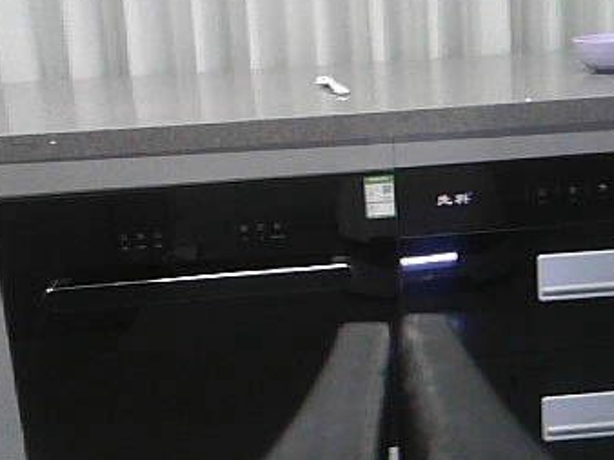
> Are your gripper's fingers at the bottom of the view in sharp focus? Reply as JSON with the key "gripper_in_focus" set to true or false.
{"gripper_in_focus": false}
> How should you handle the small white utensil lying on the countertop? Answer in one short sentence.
Pinch it gently by its handle and lift it straight up, since it lies flat on a hard surface.
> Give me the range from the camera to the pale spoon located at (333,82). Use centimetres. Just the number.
153
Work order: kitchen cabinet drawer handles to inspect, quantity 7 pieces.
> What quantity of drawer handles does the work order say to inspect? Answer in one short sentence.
The work order says to inspect 7 pieces.
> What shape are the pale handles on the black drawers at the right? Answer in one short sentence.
They are wide, flat rectangles.
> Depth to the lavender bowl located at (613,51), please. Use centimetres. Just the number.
144
